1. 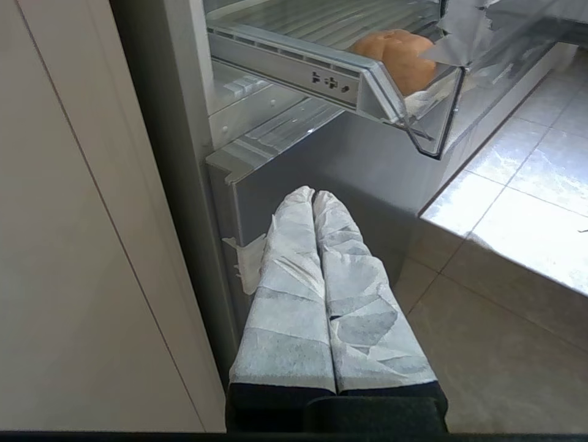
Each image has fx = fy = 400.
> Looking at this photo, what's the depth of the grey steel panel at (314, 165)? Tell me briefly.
Estimated at 53.6cm.
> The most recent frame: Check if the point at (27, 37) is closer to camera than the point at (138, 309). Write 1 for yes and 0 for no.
1
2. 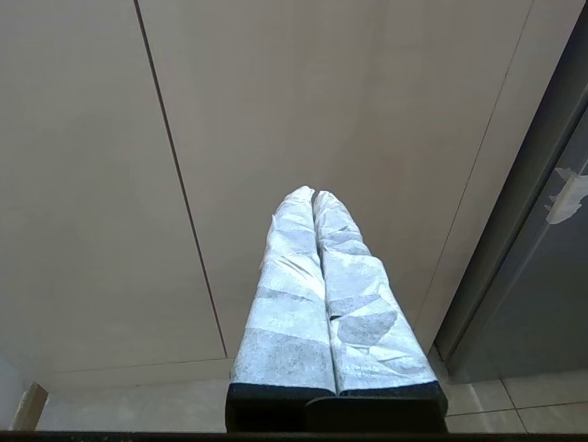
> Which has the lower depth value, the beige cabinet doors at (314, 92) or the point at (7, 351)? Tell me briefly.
Should be the beige cabinet doors at (314, 92).
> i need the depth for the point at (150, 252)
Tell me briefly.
69.0cm or so.
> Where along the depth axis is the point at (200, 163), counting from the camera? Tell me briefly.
Depth: 58.0cm.
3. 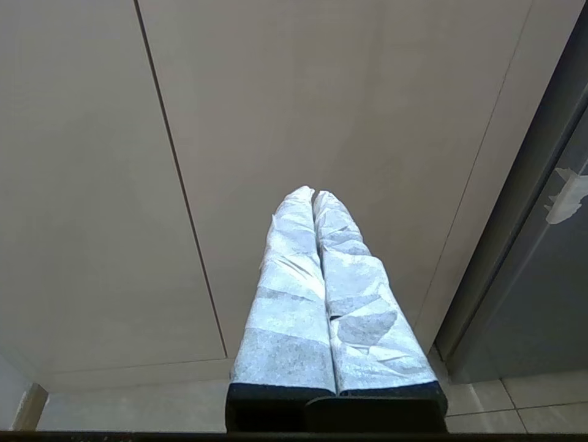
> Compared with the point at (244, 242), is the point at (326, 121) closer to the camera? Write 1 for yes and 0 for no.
1
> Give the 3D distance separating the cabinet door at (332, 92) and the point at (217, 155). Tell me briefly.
It comes to 18.3cm.
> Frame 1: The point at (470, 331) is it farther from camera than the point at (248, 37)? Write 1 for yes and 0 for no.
1
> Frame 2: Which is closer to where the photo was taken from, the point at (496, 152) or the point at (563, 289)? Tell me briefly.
Going with the point at (496, 152).
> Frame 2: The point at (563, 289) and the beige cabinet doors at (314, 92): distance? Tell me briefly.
Just about 66.3cm.
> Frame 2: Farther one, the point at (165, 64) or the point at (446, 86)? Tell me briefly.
It would be the point at (446, 86).
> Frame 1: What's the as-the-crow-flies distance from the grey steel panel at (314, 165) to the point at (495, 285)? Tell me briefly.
Straight line: 106.1cm.
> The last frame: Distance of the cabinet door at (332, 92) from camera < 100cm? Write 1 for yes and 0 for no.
1
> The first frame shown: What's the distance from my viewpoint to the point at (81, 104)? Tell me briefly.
It's about 33.6cm away.
